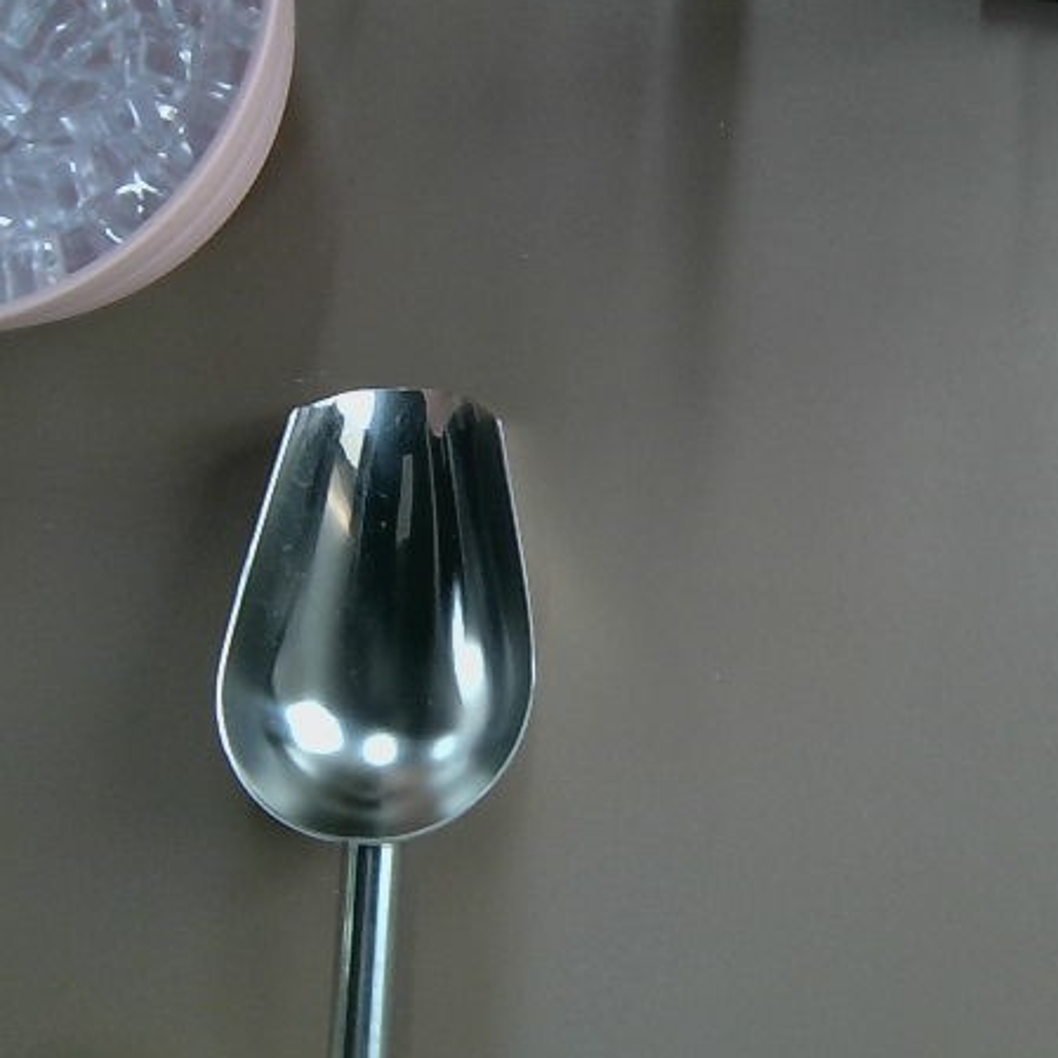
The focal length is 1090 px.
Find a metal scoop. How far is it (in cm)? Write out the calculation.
Location: (375, 675)
Opposite edges: (216, 684), (509, 757)
Size in the image = √((509 - 216)² + (757 - 684)²) = 302 px
True size ≈ 9.4 cm
Distance = focal length × true size / size in the image = 1090 × 9.4 / 302 = 33.9 cm
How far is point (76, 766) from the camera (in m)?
0.372
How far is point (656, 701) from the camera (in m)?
0.378
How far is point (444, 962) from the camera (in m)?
0.372
